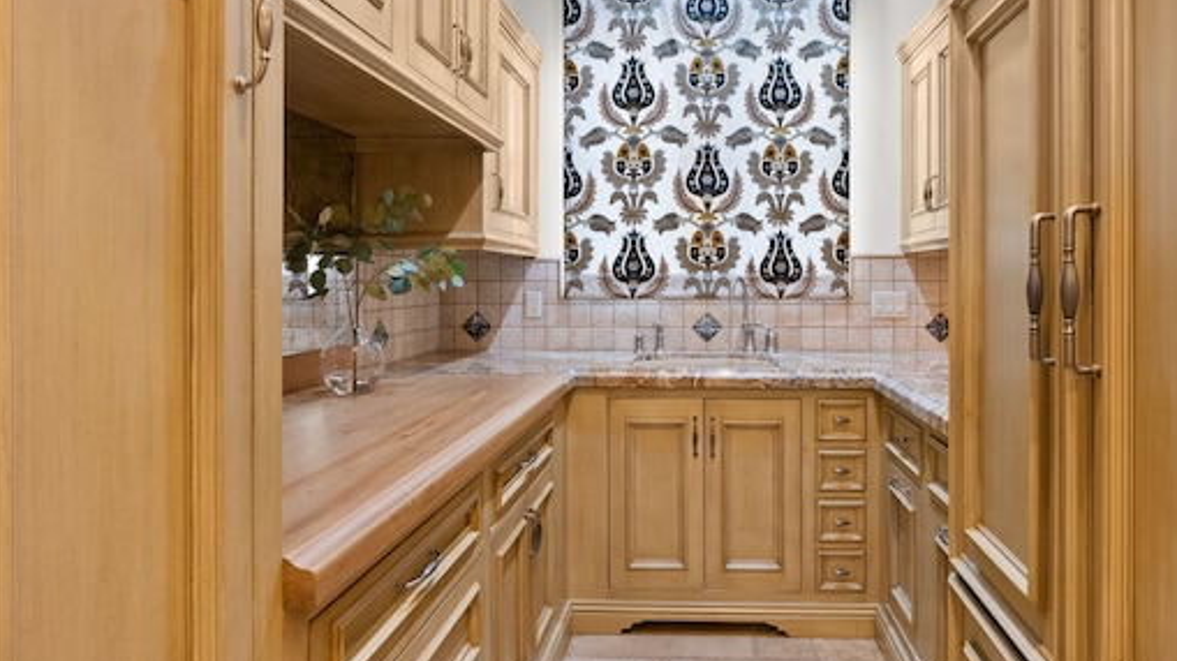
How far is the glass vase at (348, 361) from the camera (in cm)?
203.5
